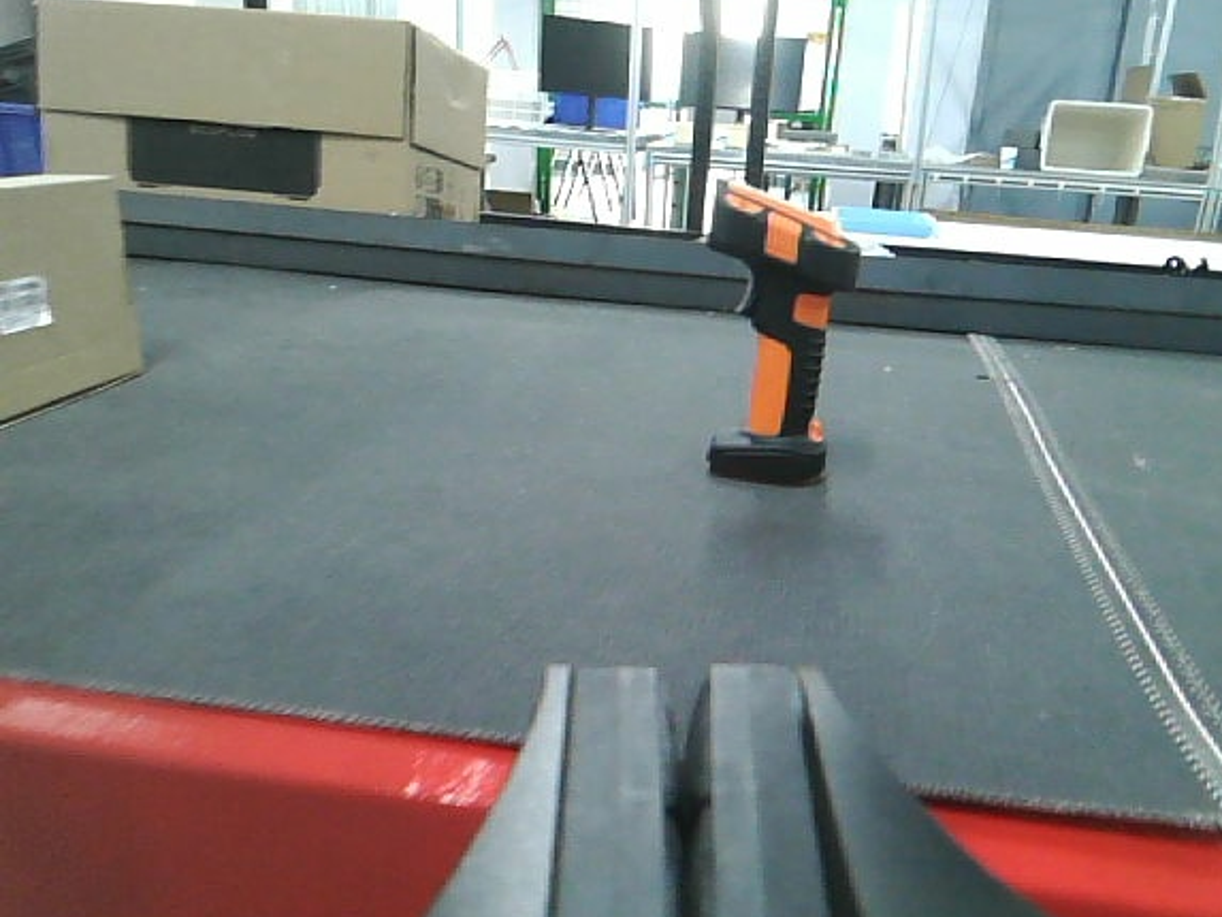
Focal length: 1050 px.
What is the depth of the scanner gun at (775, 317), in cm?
65.9
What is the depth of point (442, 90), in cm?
133.6
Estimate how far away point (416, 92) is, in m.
1.26
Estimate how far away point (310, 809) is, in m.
0.34
